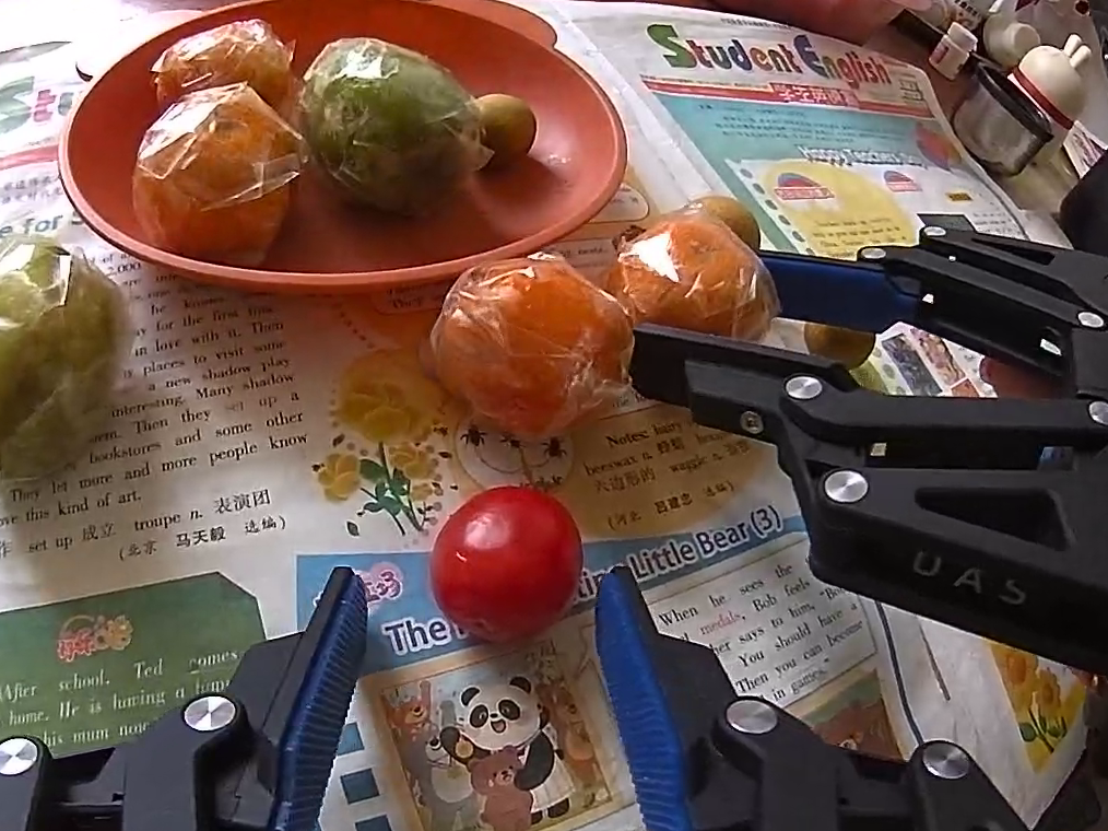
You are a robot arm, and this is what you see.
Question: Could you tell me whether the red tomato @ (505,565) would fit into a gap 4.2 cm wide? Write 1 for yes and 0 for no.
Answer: 1

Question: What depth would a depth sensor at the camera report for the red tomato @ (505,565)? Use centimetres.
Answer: 12 cm

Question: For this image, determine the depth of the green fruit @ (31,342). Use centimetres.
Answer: 10 cm

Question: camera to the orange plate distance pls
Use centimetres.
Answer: 19 cm

